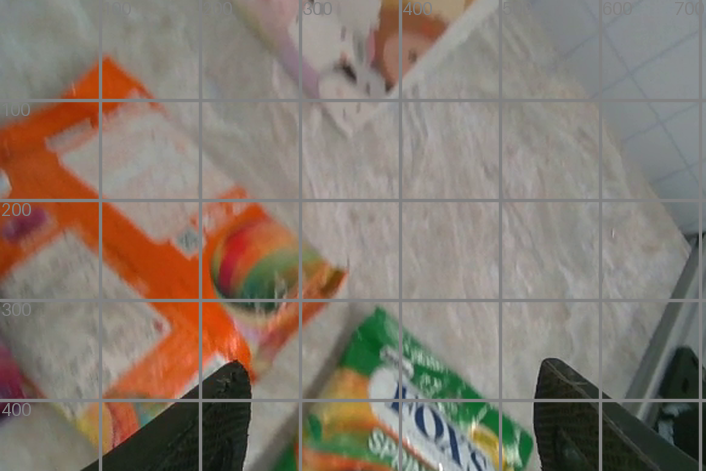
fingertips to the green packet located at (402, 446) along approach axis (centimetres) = 9.3
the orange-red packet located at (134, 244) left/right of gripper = left
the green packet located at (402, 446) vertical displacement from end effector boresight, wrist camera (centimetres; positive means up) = -14.0
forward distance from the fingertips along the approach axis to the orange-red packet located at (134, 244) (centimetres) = 10.8
